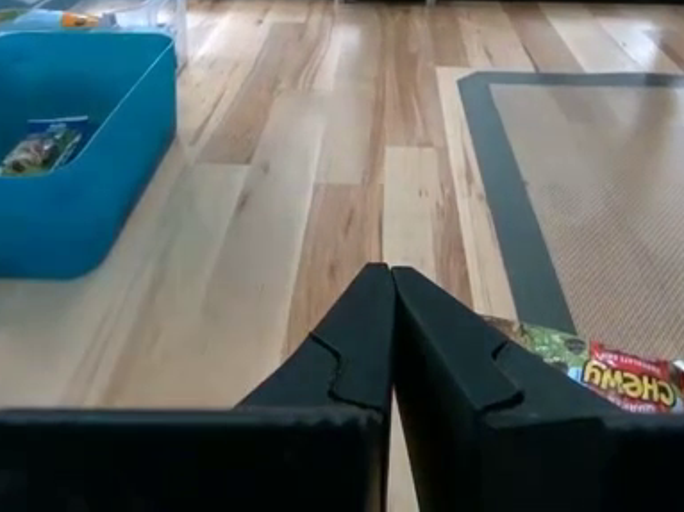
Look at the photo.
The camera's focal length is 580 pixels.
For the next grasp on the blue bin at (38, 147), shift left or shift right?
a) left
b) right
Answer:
a
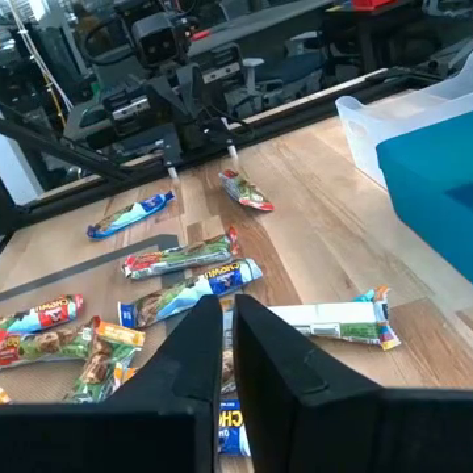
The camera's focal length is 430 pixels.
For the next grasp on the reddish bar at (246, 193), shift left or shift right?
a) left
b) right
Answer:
b
